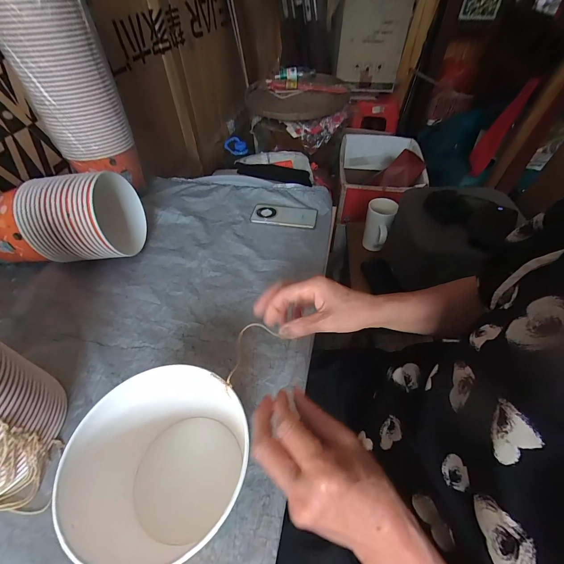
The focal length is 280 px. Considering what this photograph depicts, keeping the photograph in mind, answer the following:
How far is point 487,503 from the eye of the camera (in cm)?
22.0

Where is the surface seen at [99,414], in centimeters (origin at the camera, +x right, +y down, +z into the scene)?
(-18.3, 13.2, 28.2)

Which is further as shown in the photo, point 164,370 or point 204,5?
point 204,5

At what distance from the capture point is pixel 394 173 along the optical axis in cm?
130.2

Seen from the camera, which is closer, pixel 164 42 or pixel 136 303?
pixel 136 303

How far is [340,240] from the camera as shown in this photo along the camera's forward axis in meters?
1.354

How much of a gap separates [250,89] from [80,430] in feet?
5.212

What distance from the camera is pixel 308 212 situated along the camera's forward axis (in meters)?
0.731

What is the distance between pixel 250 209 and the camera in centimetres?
73.7

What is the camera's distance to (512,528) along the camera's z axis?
0.652ft

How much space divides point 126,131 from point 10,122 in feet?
0.695

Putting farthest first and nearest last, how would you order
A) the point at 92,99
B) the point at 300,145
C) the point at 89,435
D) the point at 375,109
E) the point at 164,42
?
the point at 375,109 > the point at 300,145 > the point at 164,42 > the point at 92,99 > the point at 89,435

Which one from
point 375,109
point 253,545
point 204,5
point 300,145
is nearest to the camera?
point 253,545

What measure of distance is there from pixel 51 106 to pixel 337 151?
4.388 feet

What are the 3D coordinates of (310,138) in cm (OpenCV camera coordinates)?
(13.6, -69.0, 135.9)

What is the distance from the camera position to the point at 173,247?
2.085 feet

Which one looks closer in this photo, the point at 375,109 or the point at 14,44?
the point at 14,44

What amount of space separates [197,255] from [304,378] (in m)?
0.350

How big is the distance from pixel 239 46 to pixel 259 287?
120.6 centimetres

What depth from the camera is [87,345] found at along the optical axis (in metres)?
0.466

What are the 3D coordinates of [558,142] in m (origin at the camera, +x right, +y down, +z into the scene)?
(1.472, -0.741, 1.503)

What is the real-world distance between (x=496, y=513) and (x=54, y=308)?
0.665 m

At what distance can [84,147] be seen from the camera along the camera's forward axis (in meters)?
0.621
